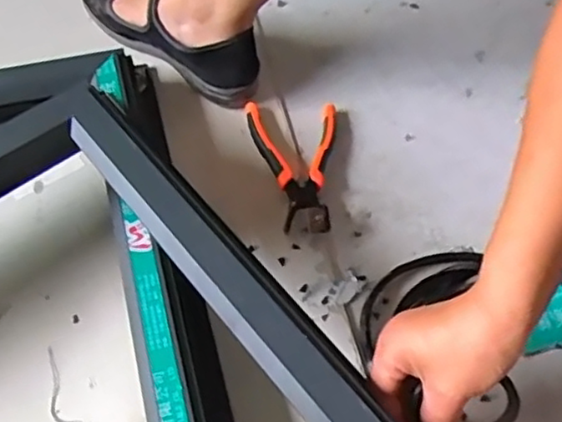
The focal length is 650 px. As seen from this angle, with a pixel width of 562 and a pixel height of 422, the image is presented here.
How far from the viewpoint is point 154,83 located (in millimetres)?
736

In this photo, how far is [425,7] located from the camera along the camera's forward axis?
0.833 meters

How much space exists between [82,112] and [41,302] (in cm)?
18.6

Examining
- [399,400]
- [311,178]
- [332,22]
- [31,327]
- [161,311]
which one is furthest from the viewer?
[332,22]

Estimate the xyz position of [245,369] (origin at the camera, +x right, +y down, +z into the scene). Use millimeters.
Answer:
(-33, 142, 584)

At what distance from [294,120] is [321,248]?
15.4 cm

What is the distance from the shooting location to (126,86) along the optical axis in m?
0.663

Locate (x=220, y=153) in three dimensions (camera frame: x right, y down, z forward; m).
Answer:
(-0.065, -0.062, 0.693)

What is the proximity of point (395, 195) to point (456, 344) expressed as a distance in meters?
0.270

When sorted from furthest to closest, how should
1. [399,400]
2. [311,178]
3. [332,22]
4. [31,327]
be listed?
1. [332,22]
2. [311,178]
3. [31,327]
4. [399,400]

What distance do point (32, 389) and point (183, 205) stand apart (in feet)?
0.715

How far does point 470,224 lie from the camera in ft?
2.198

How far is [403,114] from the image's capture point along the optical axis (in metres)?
0.745

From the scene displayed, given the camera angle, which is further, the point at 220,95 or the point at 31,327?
the point at 220,95

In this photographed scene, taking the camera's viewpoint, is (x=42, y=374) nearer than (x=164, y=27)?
Yes

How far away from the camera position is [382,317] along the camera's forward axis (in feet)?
2.020

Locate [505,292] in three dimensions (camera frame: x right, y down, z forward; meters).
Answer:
(0.136, 0.050, 0.412)

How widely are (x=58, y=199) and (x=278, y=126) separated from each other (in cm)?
24.4

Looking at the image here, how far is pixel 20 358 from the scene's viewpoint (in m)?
0.561

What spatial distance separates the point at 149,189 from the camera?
0.504 m

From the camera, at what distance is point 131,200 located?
0.495 m

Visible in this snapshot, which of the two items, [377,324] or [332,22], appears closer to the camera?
[377,324]

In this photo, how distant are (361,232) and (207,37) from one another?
0.255m
